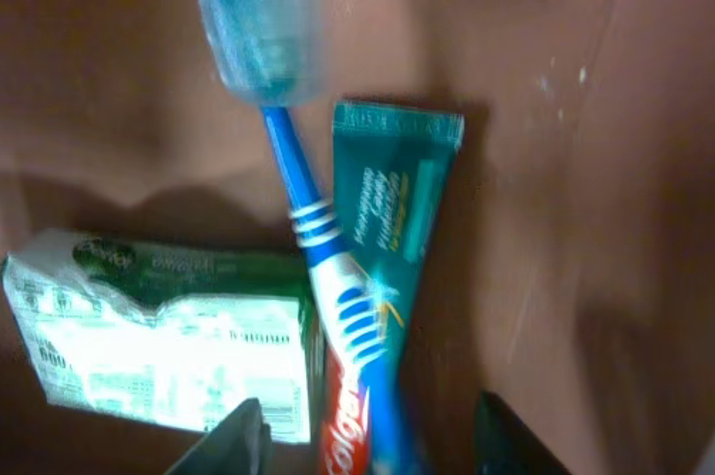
[request] How far off is the toothpaste tube seen at [398, 142] from the hand's fingertips?
[reply] 2.7 in
